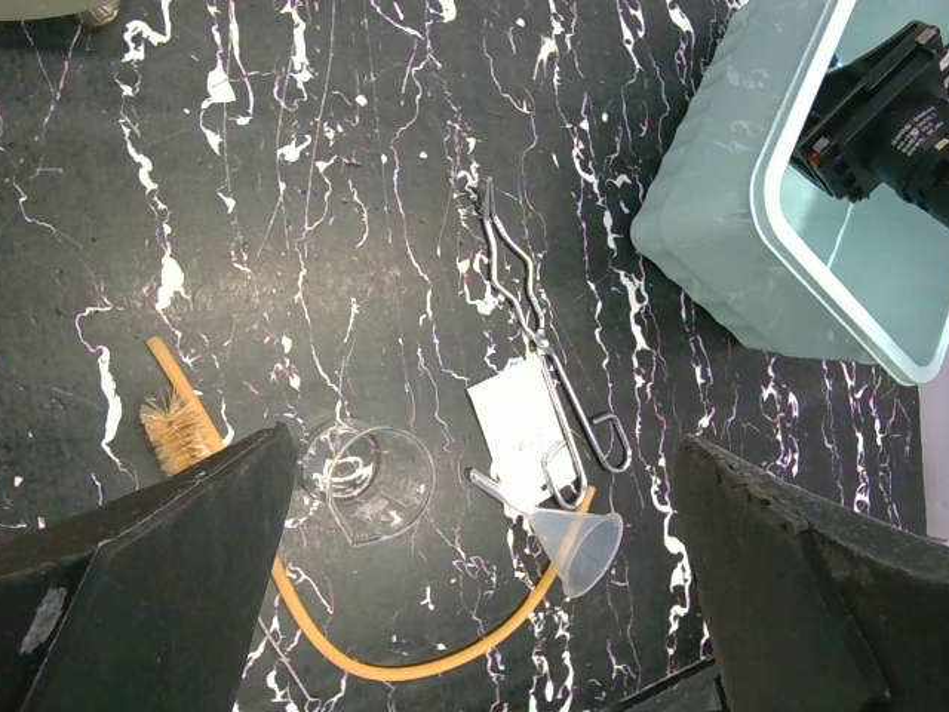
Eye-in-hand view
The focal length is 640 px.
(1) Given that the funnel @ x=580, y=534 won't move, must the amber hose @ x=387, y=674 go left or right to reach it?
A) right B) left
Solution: A
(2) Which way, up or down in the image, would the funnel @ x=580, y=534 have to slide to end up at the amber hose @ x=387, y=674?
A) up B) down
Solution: B
